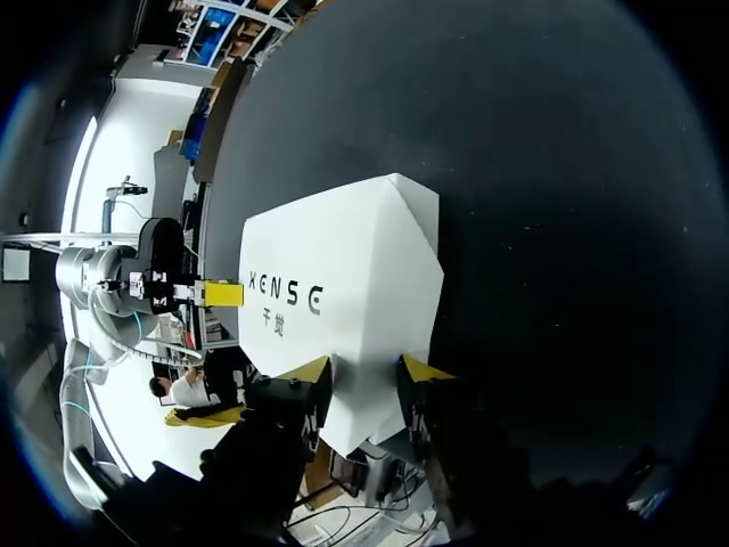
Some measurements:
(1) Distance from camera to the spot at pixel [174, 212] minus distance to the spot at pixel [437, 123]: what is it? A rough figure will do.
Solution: Approximately 78 inches
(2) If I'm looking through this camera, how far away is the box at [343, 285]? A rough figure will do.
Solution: Approximately 4 inches
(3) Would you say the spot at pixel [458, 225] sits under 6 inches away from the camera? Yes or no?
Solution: Yes
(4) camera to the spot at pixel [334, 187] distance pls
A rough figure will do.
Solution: Approximately 7 inches
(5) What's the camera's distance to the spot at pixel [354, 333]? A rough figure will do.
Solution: Approximately 4 inches
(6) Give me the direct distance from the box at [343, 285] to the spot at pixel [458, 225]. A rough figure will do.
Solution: Approximately 3 inches
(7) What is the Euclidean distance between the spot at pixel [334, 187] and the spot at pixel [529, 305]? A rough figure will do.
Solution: Approximately 6 inches
